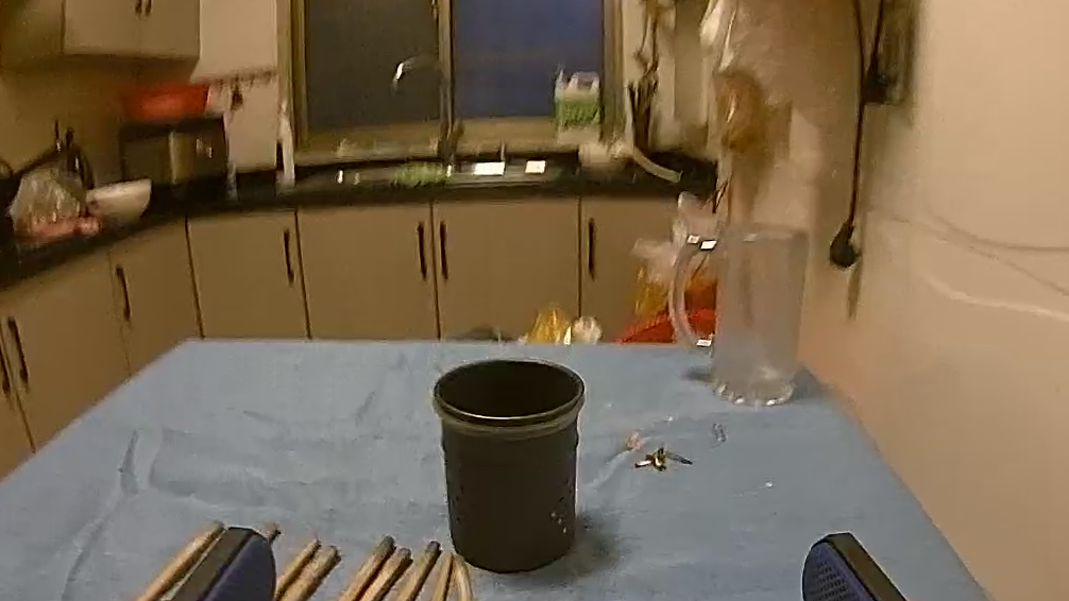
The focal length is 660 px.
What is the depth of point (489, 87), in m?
2.072
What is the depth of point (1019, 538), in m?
0.394
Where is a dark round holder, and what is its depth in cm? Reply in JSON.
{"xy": [514, 422], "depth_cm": 31.8}
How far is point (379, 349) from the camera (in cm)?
68.3
